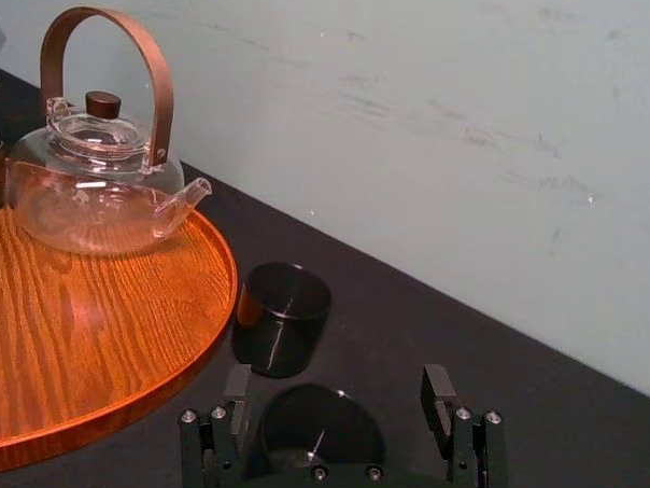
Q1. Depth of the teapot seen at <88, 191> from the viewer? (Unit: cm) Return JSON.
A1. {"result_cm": 33.1}

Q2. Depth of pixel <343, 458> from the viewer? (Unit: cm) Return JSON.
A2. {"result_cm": 24.4}

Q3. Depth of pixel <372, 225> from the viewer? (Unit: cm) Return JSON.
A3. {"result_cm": 50.7}

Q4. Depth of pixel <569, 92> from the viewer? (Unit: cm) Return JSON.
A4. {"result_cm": 38.7}

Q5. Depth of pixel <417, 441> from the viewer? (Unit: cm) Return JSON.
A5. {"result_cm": 29.0}

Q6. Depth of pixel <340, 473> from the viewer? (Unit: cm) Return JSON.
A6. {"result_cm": 12.1}

